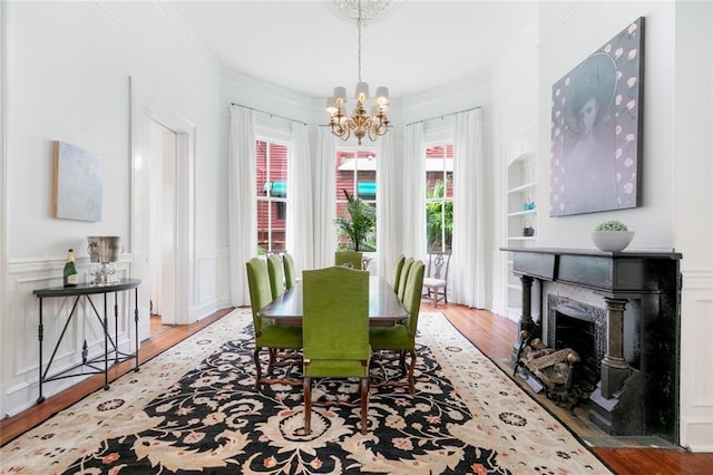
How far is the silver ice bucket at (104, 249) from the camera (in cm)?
283.6
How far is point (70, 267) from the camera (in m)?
2.67
